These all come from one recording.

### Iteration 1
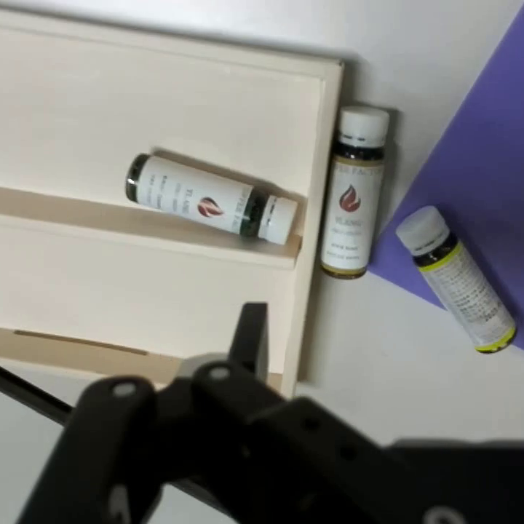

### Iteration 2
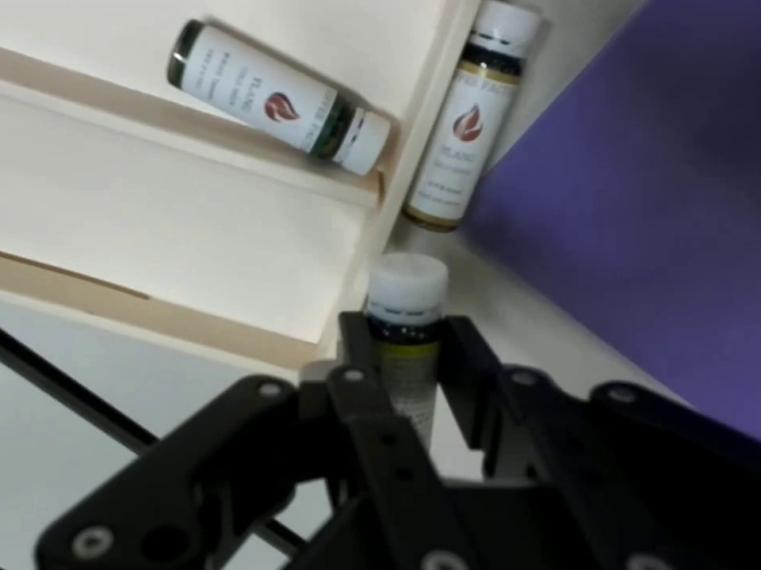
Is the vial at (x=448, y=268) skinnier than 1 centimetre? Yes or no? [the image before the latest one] No.
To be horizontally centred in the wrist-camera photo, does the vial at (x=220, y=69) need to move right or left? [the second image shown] Right.
